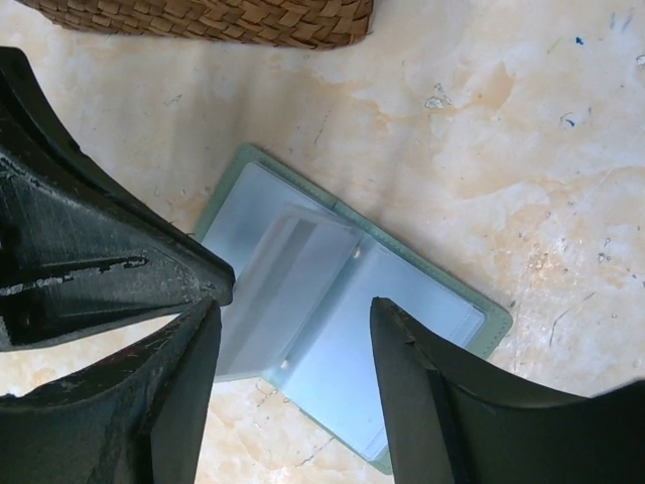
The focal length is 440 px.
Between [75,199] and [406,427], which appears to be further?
[75,199]

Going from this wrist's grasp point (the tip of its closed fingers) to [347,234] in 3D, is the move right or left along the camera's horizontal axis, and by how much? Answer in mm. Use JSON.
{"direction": "right", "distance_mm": 21}

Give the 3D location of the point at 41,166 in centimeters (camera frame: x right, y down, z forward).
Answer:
(-9.1, -2.4, 13.7)

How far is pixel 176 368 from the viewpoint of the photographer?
9.5cm

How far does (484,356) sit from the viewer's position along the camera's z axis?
21.0cm

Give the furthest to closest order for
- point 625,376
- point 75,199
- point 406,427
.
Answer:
point 625,376
point 75,199
point 406,427

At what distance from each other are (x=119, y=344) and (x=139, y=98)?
14.8 centimetres

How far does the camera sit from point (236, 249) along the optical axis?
0.236 meters

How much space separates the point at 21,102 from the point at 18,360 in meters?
0.216

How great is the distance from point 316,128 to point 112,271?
11.9 centimetres

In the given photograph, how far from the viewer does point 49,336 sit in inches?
6.07

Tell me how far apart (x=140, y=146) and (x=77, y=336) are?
0.420 feet

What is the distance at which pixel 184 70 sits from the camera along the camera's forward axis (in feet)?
0.774

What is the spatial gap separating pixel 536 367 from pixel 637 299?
0.170 ft

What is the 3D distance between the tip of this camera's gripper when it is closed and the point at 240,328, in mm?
54

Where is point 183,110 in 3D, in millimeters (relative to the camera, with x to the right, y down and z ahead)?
(-77, -73, 238)

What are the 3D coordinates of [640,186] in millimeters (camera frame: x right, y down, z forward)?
(136, -24, 189)

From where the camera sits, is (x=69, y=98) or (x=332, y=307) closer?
(x=332, y=307)

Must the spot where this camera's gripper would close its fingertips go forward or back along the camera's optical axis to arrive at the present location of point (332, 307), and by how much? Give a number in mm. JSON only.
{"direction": "forward", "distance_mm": 78}

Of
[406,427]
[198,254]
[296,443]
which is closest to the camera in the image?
[406,427]

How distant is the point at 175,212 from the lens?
24.5cm

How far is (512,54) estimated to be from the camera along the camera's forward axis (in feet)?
0.644

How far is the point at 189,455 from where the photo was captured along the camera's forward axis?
10.6 cm

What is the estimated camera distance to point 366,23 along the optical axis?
0.203 metres

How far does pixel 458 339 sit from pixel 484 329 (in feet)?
0.043

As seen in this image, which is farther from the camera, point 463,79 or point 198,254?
point 463,79

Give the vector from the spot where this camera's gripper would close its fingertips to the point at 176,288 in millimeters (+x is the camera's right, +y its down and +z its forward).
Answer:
(-47, -4, 16)
